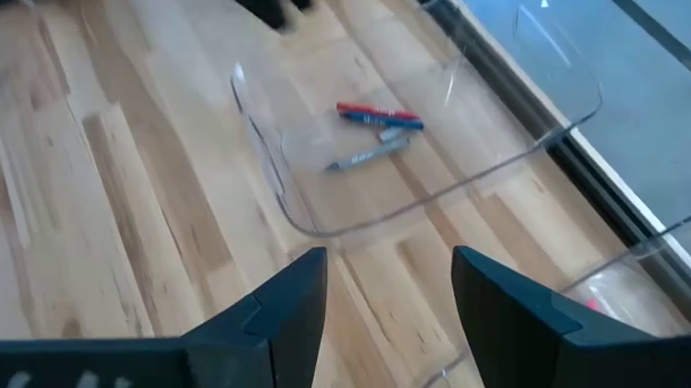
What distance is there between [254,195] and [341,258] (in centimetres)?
10.9

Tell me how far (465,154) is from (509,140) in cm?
5.0

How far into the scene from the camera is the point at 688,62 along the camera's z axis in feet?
5.105

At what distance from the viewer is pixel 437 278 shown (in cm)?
33.1

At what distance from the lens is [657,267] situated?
12.29 inches

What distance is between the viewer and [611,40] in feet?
5.011

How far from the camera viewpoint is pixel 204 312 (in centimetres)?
33.3

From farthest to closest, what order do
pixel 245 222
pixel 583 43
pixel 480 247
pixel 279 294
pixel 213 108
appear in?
pixel 583 43 > pixel 213 108 > pixel 245 222 > pixel 480 247 > pixel 279 294

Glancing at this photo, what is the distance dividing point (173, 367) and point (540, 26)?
0.506 m

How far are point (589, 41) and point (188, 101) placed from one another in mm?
1732

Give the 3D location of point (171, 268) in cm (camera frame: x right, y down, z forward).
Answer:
(-16.3, 7.0, 34.9)

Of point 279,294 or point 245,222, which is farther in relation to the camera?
point 245,222

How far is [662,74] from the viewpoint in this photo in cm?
144.9

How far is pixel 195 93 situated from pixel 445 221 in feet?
1.007

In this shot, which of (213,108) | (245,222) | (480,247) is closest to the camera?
(480,247)

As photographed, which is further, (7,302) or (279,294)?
(7,302)

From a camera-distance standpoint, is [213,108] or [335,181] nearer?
[335,181]

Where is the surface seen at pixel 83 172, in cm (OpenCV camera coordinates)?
(-27.3, -2.2, 39.1)

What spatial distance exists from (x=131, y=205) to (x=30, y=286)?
113mm

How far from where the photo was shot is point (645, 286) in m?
0.314

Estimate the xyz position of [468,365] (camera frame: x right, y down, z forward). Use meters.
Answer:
(0.104, 0.146, 0.304)

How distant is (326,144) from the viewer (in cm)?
38.8

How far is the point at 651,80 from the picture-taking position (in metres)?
1.436
